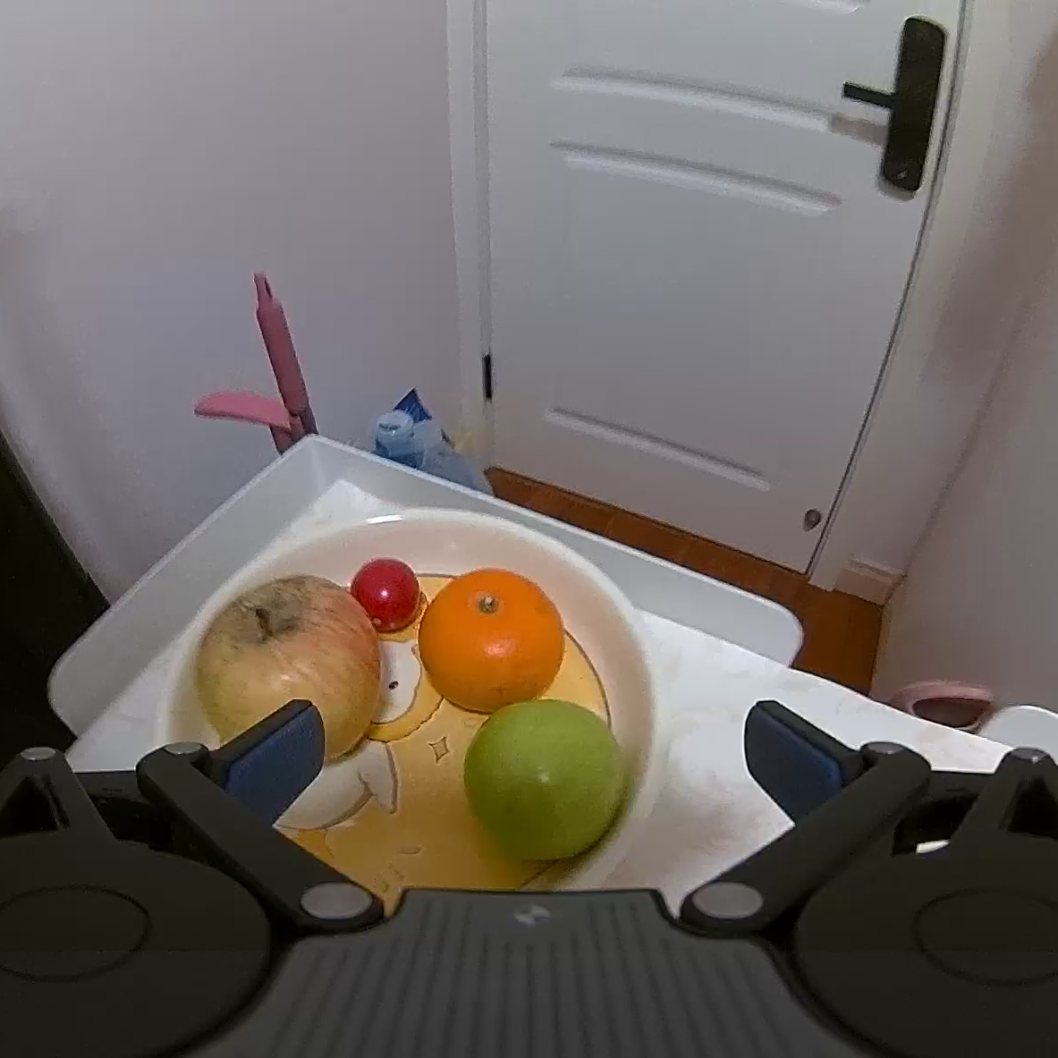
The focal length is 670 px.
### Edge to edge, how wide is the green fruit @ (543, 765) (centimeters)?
5.3

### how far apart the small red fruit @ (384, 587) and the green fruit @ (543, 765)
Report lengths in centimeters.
11.8

